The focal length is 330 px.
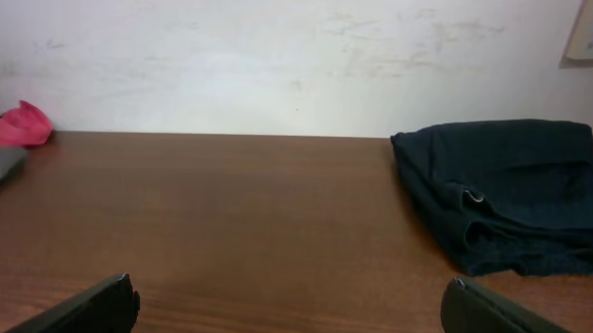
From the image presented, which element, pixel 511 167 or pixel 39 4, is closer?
pixel 511 167

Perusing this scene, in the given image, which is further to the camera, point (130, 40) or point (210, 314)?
point (130, 40)

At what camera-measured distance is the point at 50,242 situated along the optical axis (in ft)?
1.242

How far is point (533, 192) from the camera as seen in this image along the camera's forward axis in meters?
0.386

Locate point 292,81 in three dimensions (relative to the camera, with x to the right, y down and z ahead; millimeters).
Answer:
(-7, -151, 587)

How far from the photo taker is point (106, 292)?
0.079 m

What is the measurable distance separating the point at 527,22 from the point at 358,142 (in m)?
0.308

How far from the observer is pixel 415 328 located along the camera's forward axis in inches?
10.80

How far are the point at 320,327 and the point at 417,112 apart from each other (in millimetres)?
432

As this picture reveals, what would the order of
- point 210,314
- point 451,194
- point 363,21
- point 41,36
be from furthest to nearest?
point 41,36, point 363,21, point 451,194, point 210,314

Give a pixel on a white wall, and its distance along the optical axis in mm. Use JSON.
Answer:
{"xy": [271, 49], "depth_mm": 565}

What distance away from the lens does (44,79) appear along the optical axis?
0.641 m

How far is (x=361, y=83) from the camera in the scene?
0.575 metres

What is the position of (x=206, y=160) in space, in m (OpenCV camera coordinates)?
(-0.152, -0.009, 0.553)

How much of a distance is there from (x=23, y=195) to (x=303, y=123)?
1.499 ft

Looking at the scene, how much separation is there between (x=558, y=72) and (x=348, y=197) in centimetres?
40.3

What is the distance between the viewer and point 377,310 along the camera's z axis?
0.291 m

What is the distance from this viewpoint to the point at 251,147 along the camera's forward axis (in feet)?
1.960
